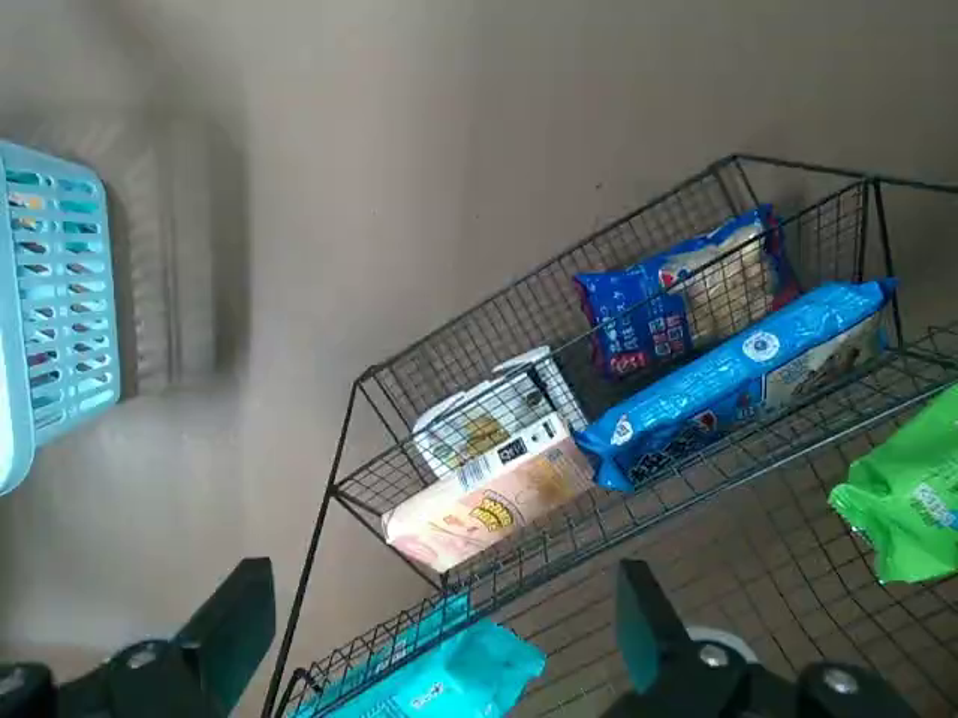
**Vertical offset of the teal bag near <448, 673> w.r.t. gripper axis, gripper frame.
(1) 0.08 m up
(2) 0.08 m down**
(2)

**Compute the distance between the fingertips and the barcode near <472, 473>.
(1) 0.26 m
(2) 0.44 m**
(1)

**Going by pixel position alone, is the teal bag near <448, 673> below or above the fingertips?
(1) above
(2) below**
(2)

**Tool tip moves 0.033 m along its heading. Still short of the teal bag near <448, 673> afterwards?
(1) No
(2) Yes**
(2)

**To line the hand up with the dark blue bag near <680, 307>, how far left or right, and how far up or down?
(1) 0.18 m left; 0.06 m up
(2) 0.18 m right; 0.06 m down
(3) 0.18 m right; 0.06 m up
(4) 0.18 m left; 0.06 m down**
(3)

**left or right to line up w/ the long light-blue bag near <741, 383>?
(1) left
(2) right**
(2)

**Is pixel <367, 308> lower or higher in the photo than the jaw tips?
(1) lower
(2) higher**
(2)

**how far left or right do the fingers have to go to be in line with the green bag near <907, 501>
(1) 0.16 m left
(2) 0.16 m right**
(2)

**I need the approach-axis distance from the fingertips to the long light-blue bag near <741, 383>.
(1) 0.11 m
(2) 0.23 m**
(2)

